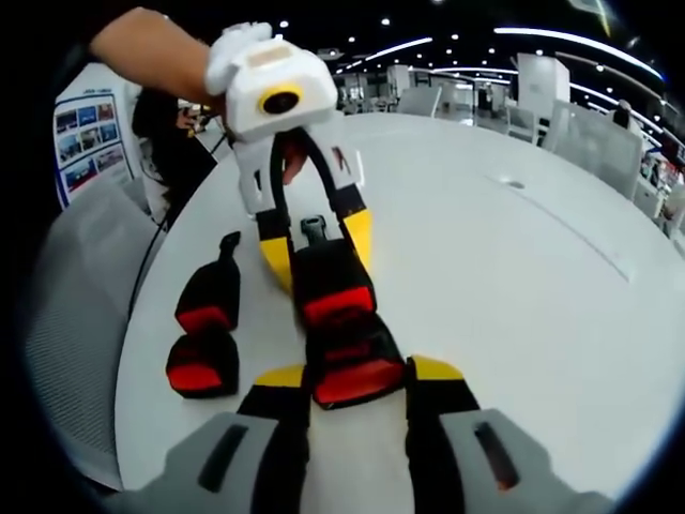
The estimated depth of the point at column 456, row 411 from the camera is 2.3 inches.
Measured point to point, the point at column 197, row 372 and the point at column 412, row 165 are 17.0 inches apart.
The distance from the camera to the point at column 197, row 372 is 4.0 inches.
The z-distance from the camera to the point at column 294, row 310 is 6.6 inches.
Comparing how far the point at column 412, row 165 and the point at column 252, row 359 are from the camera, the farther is the point at column 412, row 165.
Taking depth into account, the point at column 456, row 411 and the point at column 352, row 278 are 3.9 inches apart.
